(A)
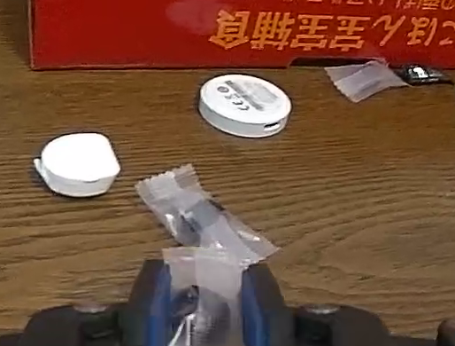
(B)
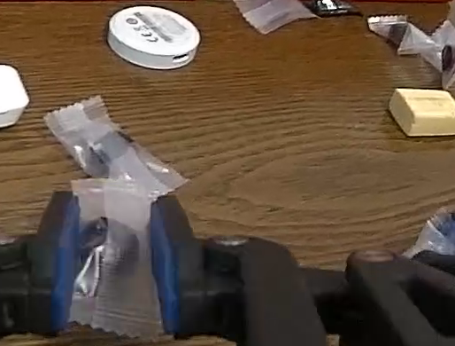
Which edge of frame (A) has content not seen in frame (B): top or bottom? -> top
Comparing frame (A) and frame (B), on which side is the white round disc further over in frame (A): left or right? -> right
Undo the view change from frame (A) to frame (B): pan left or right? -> left
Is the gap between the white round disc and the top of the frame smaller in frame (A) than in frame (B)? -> no
